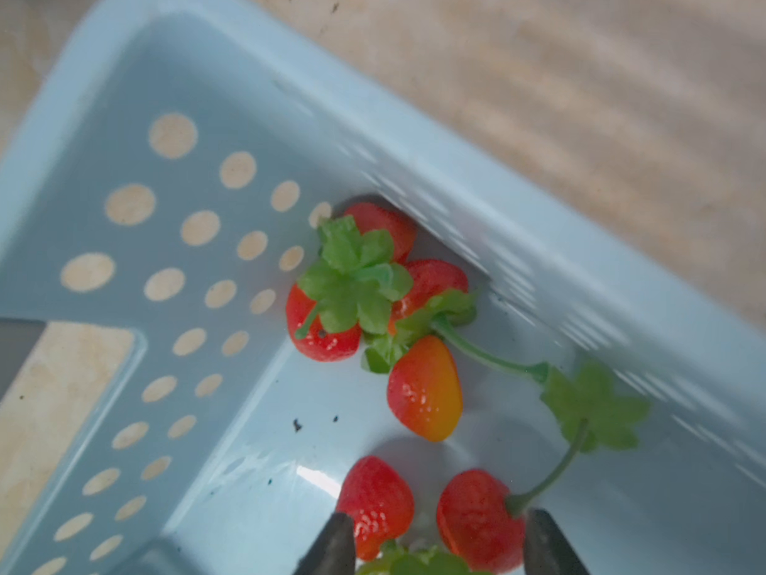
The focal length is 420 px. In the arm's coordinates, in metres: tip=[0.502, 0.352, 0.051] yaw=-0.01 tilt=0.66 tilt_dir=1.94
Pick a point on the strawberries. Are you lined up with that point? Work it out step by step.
Strawberries: at (424, 387)
Going straight down, the gripper lands at: (465, 483)
Error right in the picture ≈ -0.007 m
Error up in the picture ≈ 0.025 m
Picture right, in the arm's axes = (cos(yaw), sin(yaw)) = (cos(-0.01), sin(-0.01)) = (1.000, -0.010)
Picture up, in the arm's axes = (-sin(yaw), cos(yaw)) = (0.010, 1.000)
Move = error right · picture right + error up · picture up = -0.007 · (1.000, -0.010) + 0.025 · (0.010, 1.000) = (-0.007, 0.025) m
Target = tip + move = (0.502, 0.352) + (-0.007, 0.025) = (0.495, 0.377) m
Length of the move = √((-0.007)² + 0.025²) = 0.026 m
Lined up (within 0.02 m)? 0.026 ≥ 0.02, so no
